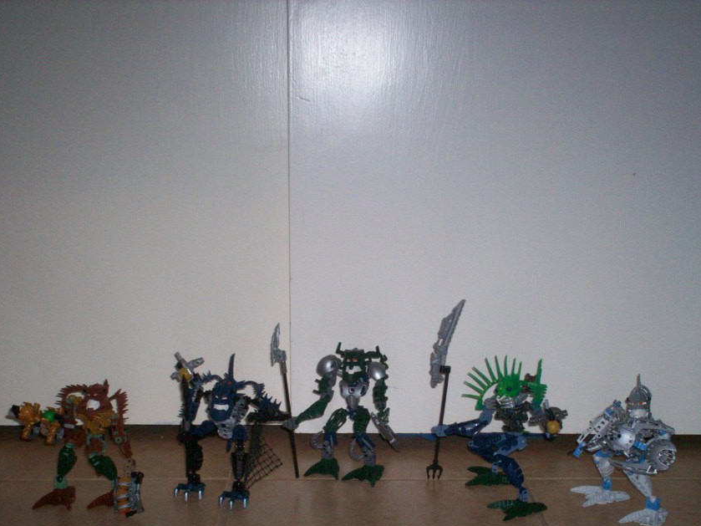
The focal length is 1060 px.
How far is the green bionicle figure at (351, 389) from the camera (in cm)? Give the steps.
Opposite edges: (339, 343), (339, 477)
Real span ~ 17.6 cm
Span in pixels = 477 - 343 = 134 px
Distance from the camera = focal length * real span / span in pixels = 1060 * 17.6 / 134 = 139.2 cm
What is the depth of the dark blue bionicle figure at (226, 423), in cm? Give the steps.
Opposite edges: (232, 354), (232, 505)
Real span ~ 18.8 cm
Span in pixels = 505 - 354 = 151 px
Distance from the camera = focal length * real span / span in pixels = 1060 * 18.8 / 151 = 132.0 cm
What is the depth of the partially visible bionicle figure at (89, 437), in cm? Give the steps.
Opposite edges: (70, 385), (70, 509)
Real span ~ 15.2 cm
Span in pixels = 509 - 385 = 124 px
Distance from the camera = focal length * real span / span in pixels = 1060 * 15.2 / 124 = 129.9 cm
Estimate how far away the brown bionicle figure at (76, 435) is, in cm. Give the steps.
Opposite edges: (68, 385), (68, 509)
Real span ~ 15.2 cm
Span in pixels = 509 - 385 = 124 px
Distance from the camera = focal length * real span / span in pixels = 1060 * 15.2 / 124 = 129.9 cm
